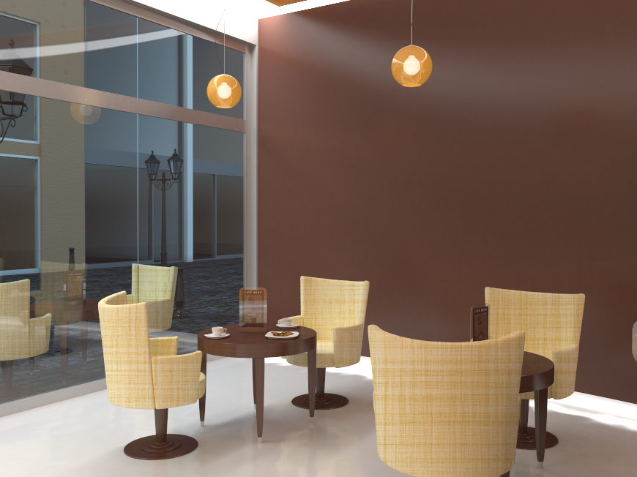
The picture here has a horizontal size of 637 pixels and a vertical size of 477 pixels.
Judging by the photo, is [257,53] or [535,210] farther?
[257,53]

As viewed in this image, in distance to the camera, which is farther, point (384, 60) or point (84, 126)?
point (384, 60)

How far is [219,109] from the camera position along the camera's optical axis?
7017mm

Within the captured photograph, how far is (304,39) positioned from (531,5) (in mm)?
2513

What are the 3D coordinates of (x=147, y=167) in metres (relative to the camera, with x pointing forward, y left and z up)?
(6.20, 1.62, 0.68)

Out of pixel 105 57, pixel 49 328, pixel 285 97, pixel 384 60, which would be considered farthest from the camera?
pixel 285 97

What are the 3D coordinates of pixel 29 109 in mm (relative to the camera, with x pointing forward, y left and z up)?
(5186, 2284, 1023)

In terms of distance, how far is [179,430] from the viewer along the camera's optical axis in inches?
185

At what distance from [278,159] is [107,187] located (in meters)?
2.08

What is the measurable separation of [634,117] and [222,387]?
412cm

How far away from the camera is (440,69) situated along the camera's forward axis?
6129 mm

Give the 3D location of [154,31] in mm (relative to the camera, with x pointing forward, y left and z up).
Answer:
(6234, 1572, 1980)

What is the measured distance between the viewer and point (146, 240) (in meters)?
6.21

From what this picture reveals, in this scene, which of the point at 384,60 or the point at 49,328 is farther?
the point at 384,60

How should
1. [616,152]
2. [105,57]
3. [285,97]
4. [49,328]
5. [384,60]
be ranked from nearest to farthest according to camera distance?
[616,152], [49,328], [105,57], [384,60], [285,97]

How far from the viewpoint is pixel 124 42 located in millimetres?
5949

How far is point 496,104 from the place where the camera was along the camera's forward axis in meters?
5.78

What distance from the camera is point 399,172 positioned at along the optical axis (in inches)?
253

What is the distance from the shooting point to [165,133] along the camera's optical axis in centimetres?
638

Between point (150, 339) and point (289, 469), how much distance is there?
1.40 meters

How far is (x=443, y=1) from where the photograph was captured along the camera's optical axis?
6.09m

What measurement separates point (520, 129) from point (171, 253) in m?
3.51

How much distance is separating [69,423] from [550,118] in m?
4.54
